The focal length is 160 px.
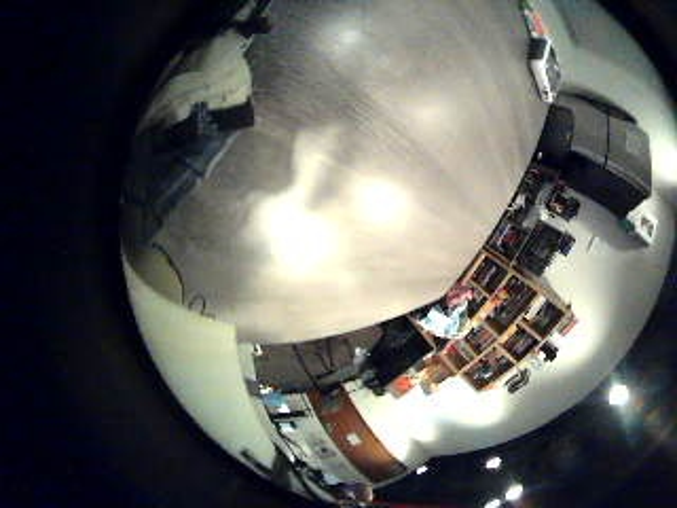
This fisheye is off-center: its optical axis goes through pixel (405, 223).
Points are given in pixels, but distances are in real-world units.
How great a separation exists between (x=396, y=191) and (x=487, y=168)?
20.3 cm

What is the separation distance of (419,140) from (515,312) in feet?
7.10

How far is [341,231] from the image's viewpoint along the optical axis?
16.7 centimetres

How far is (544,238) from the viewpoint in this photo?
55.44 inches

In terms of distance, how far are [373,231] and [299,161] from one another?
0.11m

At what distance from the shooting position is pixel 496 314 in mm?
1612

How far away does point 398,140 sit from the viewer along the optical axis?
0.15m

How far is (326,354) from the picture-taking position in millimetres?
1432

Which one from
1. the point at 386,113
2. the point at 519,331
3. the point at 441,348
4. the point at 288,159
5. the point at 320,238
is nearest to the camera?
the point at 288,159

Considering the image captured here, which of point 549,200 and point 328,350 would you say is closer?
point 328,350

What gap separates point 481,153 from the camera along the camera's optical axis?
0.24 m

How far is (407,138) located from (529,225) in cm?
215.5

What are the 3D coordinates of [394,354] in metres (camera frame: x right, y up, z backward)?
(-0.179, -2.046, -2.037)

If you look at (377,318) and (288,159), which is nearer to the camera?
(288,159)

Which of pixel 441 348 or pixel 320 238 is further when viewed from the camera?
pixel 441 348

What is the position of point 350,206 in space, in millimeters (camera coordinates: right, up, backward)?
(-58, 18, -160)

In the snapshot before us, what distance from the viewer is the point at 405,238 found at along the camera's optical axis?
23.3 centimetres

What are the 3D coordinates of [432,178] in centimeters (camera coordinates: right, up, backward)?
(3.6, 6.0, -20.8)

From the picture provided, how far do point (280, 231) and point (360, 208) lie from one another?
86mm

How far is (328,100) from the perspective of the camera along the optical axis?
10.0 cm

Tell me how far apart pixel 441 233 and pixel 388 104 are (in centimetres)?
21.9

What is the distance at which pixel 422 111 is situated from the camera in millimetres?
150

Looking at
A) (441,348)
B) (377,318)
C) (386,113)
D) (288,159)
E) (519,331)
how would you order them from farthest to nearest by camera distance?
1. (441,348)
2. (519,331)
3. (377,318)
4. (386,113)
5. (288,159)
